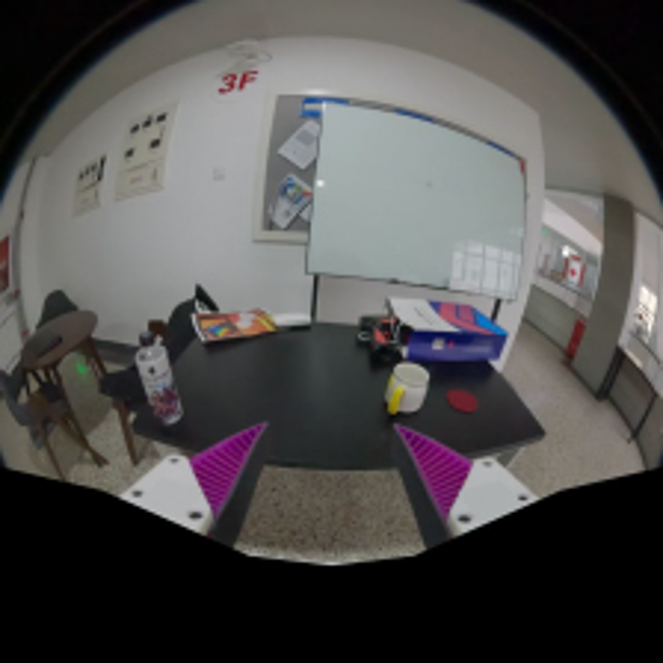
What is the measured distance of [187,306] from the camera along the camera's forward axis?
100.1 centimetres

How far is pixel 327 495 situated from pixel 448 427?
2.821 ft

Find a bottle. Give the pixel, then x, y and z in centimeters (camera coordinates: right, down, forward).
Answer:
(158, 380), at (-30.3, 8.7, 37.1)

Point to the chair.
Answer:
[45,406]

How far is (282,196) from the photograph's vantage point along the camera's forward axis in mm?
1380

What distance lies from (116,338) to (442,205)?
2.708m

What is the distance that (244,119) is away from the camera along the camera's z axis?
3.719ft

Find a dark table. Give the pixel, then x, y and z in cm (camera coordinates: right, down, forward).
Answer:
[297,401], at (-7.6, 15.6, 55.7)

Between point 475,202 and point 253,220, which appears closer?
point 475,202

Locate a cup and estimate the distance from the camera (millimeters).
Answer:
(409, 389), 519 millimeters

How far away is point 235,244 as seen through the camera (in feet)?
4.961

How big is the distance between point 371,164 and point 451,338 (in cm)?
85.3

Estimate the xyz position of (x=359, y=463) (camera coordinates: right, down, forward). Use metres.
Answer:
(0.050, 0.237, 0.419)

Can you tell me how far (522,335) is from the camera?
3.304 meters

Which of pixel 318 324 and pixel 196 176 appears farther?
pixel 196 176

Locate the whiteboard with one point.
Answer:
[415, 196]

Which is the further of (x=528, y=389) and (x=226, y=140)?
(x=528, y=389)

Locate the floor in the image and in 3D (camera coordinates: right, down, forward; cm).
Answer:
(330, 510), at (-0.9, 84.1, 99.5)

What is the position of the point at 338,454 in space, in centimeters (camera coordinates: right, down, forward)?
(1.3, 22.5, 43.5)

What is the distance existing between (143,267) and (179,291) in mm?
380

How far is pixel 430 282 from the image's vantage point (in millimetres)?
1204

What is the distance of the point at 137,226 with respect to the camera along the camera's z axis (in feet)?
4.495

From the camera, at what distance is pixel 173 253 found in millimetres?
1497
